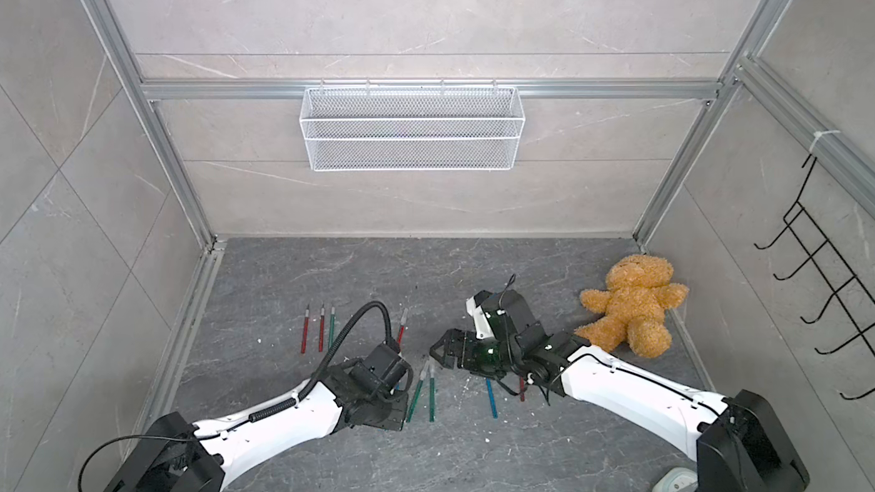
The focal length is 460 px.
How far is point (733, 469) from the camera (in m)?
0.427
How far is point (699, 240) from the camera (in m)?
1.046
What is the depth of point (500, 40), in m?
0.874
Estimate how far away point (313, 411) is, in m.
0.556
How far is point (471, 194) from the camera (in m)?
1.170
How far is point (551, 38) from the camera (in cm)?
87.0
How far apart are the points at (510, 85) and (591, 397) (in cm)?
63.7
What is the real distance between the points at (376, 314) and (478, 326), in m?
0.179
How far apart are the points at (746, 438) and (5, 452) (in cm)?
95.1
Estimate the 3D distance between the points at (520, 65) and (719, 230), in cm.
57.3
